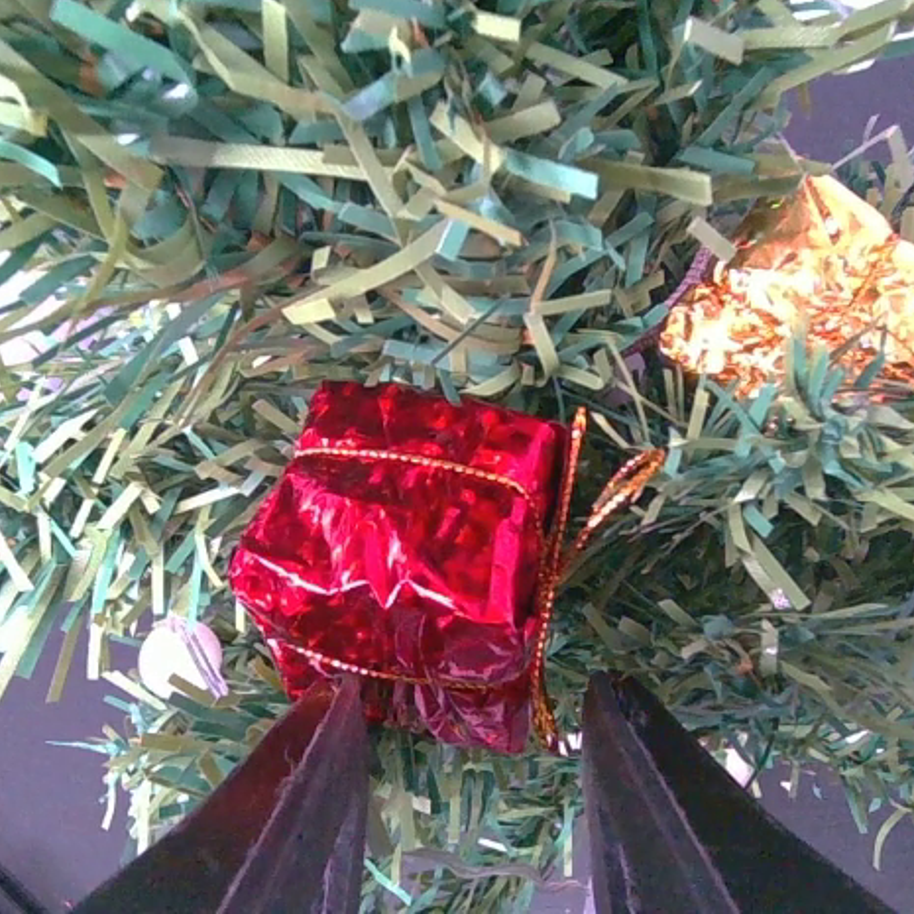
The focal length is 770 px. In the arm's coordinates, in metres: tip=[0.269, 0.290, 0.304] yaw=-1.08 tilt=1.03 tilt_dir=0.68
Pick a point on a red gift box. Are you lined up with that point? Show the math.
Red gift box: at (392, 561)
Where the gripper would land if it went straight down: (474, 712)
Gap right in the picture ~ -0.002 m
Gap up in the picture ~ 0.010 m
Picture right, in the arm's axes = (cos(yaw), sin(yaw)) = (cos(-1.08), sin(-1.08)) = (0.471, -0.882)
Picture up, in the arm's axes = (-sin(yaw), cos(yaw)) = (0.882, 0.471)
Move = gap right * picture right + gap up * picture up = -0.002 * (0.471, -0.882) + 0.010 * (0.882, 0.471) = (0.008, 0.006) m
Goal = tip + move = (0.269, 0.290) + (0.008, 0.006) = (0.277, 0.296) m
Length of the move = sqrt(0.008**2 + 0.006**2) = 0.010 m
Lined up (within 0.02 m)? 0.010 < 0.02, so yes
